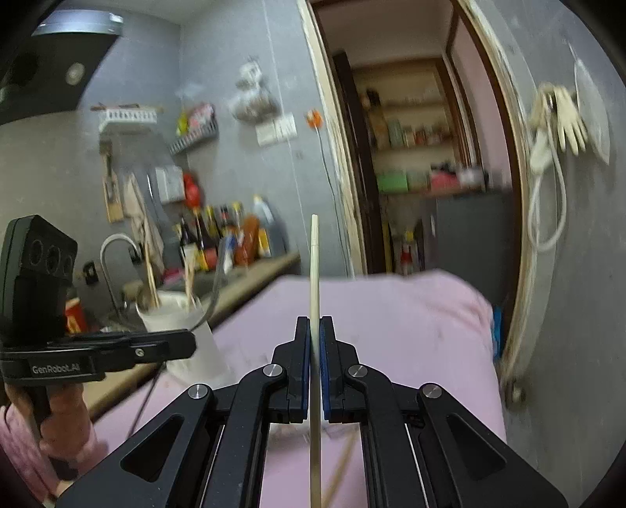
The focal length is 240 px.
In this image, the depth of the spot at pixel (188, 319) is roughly 10.1 inches.
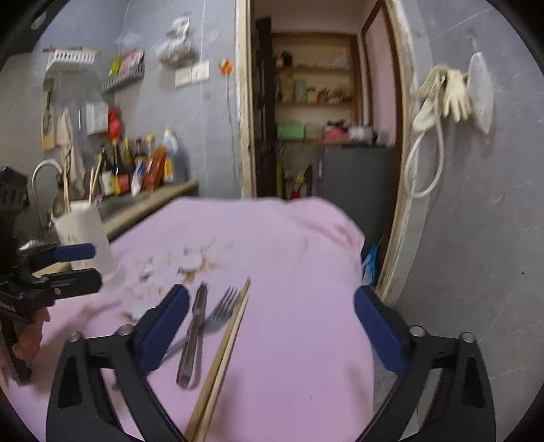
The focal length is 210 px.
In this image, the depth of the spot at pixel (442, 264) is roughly 24.0 inches.
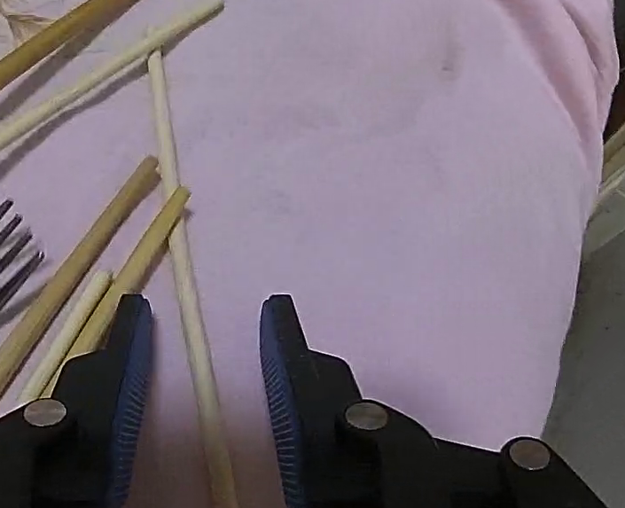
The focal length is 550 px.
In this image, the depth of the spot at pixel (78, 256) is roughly 5.0 inches.
